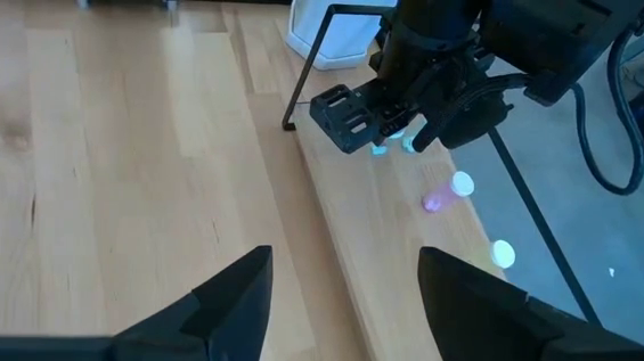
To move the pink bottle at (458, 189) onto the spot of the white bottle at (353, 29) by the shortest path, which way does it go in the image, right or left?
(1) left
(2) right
(1) left
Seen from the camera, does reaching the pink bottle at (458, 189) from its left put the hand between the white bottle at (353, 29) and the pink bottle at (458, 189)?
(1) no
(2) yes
(2) yes
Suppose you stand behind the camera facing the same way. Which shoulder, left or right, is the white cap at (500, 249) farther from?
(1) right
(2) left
(2) left
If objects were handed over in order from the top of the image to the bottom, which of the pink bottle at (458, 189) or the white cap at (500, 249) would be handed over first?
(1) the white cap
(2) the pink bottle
(2) the pink bottle
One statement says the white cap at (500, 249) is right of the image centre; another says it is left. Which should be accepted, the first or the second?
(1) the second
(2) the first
(2) the first
